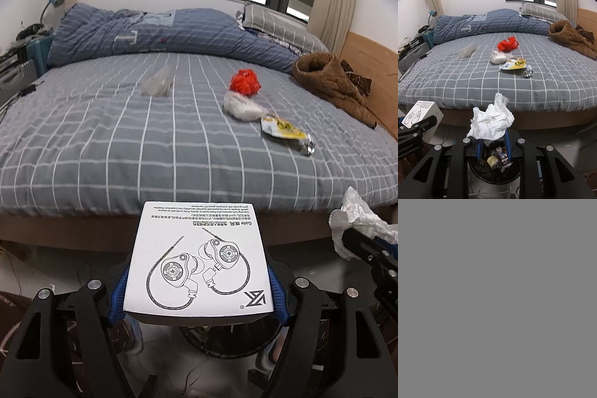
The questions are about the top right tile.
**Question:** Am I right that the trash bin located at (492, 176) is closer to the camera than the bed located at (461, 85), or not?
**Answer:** nope

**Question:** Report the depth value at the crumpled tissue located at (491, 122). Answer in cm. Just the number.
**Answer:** 9.8

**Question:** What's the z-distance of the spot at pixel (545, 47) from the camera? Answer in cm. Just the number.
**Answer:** 48.6

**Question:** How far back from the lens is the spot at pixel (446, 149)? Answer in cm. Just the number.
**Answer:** 6.5

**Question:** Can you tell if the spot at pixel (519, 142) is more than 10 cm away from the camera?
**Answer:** nope

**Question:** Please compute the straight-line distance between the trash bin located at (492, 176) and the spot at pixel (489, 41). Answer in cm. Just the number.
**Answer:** 87.0

